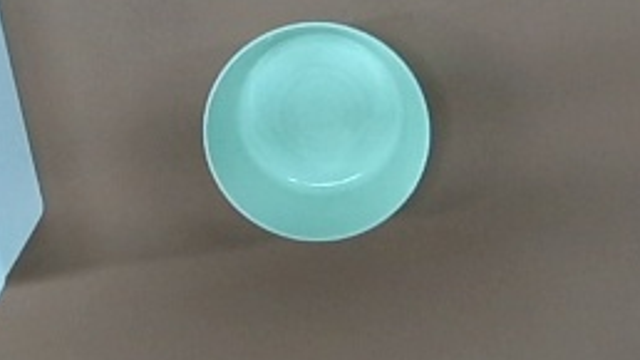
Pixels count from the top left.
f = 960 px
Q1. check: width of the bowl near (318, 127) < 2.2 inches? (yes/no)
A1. No

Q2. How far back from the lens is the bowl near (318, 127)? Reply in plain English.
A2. Depth: 21.6 inches.

